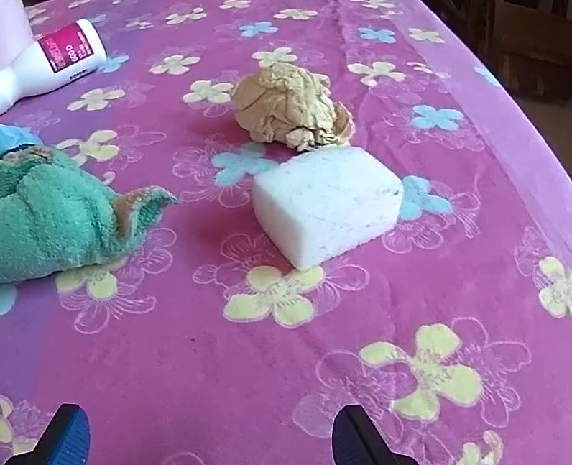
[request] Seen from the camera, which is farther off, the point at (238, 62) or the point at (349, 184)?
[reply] The point at (238, 62)
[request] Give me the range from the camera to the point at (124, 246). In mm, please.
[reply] 182 millimetres
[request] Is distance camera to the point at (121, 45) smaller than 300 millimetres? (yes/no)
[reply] No
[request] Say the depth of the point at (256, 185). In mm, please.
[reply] 193 millimetres
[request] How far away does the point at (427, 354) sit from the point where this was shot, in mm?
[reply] 168 millimetres
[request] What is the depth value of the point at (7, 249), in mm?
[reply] 163 millimetres
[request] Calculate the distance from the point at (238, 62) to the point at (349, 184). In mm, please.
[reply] 205 millimetres
